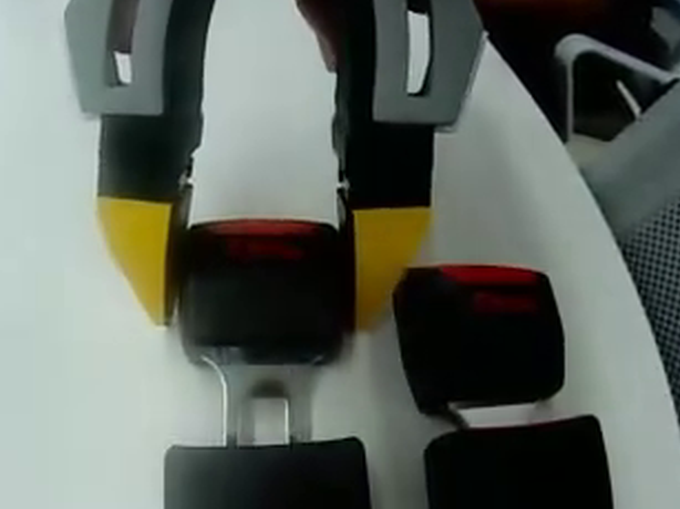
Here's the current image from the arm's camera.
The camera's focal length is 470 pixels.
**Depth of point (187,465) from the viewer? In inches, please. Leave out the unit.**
3.8

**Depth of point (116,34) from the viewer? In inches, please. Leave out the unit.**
4.0

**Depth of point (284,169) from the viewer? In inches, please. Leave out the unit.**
8.0

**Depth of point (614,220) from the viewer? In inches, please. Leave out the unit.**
9.2

